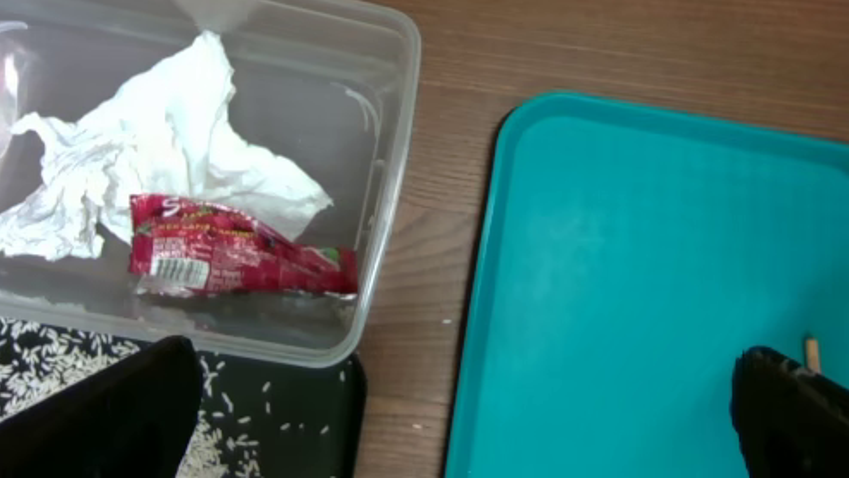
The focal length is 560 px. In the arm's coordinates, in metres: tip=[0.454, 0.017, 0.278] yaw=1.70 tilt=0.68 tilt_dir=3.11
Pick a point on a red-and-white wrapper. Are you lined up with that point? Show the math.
Red-and-white wrapper: at (205, 251)
Spot straight below the gripper: (412, 310)
Gap right in the image: about -0.124 m
Gap up in the image: about 0.033 m
Image right, in the arm's axes = (cos(yaw), sin(yaw)) = (cos(1.70), sin(1.70)) = (-0.129, 0.992)
Image up, in the arm's axes = (-sin(yaw), cos(yaw)) = (-0.992, -0.129)
Move = gap right * image right + gap up * image up = -0.124 * (-0.129, 0.992) + 0.033 * (-0.992, -0.129) = (-0.017, -0.127) m
Goal = tip + move = (0.454, 0.017) + (-0.017, -0.127) = (0.437, -0.110) m
Distance to move = sqrt((-0.017)^2 + (-0.127)^2) = 0.128 m
Lined up (within 0.02 m)? 0.128 >= 0.02, so no
